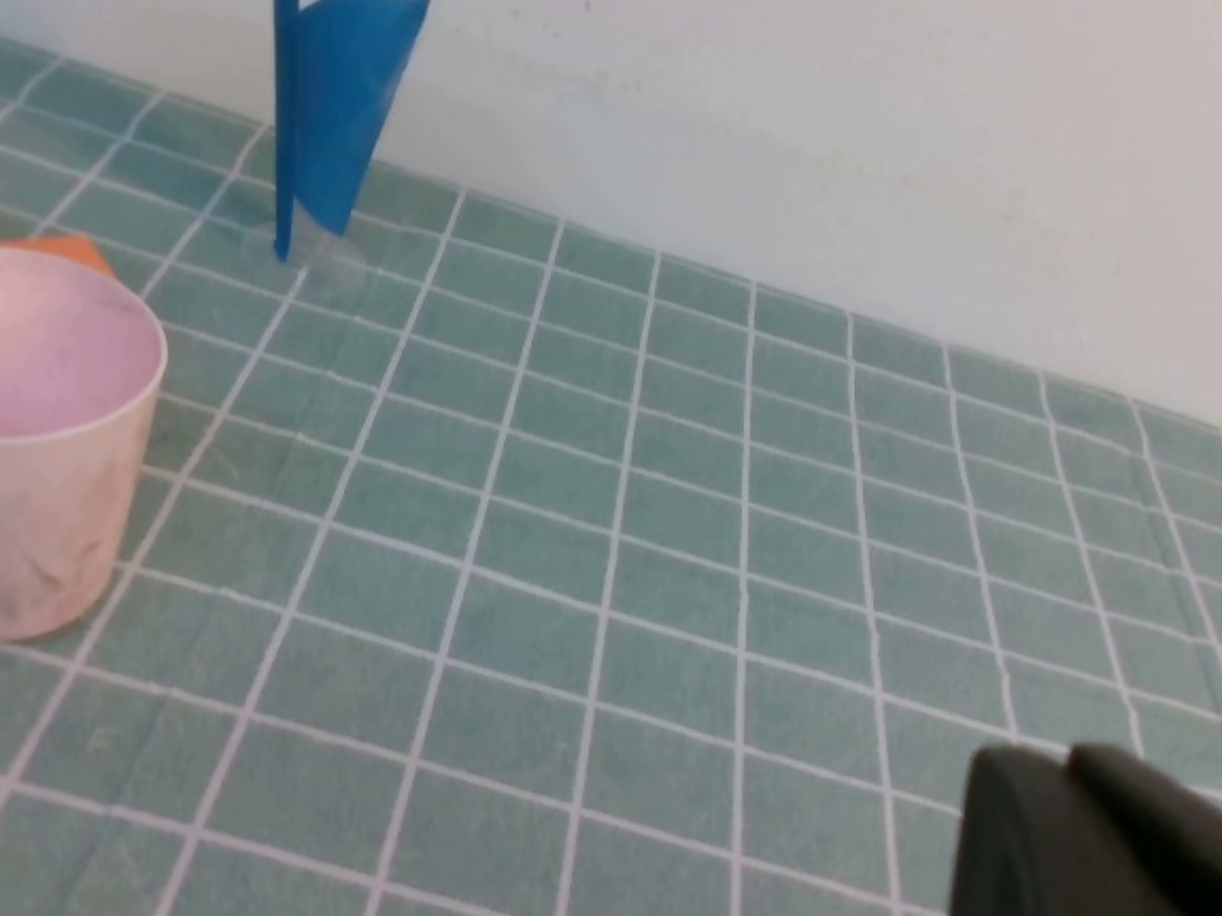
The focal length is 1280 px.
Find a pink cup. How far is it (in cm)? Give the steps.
Pixel: (18, 364)
Endpoints: (18, 251), (18, 638)
Apparent size = 638 − 251 = 387 px
True size ≈ 10.8 cm
Distance from the camera = focal length × true size / apparent size = 1280 × 10.8 / 387 = 35.7 cm
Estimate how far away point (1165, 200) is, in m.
0.587
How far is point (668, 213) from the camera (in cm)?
62.1
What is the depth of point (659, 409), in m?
0.538
